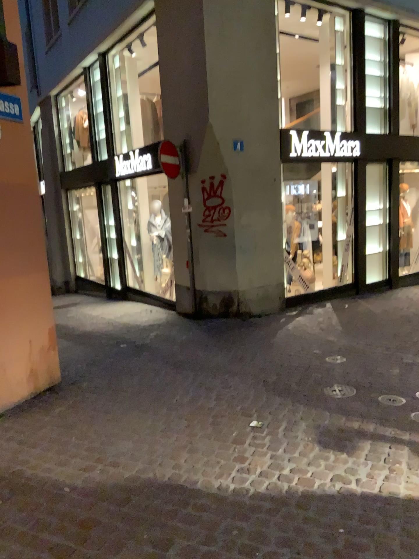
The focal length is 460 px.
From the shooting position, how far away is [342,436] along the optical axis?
121 inches

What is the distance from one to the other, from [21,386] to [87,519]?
1.86 metres

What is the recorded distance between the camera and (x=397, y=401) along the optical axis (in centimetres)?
364

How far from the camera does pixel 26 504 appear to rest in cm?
240

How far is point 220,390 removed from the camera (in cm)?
401

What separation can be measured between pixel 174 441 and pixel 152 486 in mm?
542

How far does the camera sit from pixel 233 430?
3.23 meters

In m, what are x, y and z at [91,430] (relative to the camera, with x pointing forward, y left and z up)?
(3.25, 0.82, -1.10)

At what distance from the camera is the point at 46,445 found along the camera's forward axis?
9.95 feet

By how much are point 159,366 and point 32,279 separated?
1.50 meters

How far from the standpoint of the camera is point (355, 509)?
2.30m

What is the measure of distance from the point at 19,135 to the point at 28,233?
809mm

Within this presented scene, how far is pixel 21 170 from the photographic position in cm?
388

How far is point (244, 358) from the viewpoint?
4918mm

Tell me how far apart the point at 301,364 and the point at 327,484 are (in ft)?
7.09

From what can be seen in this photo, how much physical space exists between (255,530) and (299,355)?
2.87 m

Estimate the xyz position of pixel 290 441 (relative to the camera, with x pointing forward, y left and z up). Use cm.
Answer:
(304, -53, -110)

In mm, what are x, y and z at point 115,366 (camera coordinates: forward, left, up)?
(4672, 934, -939)
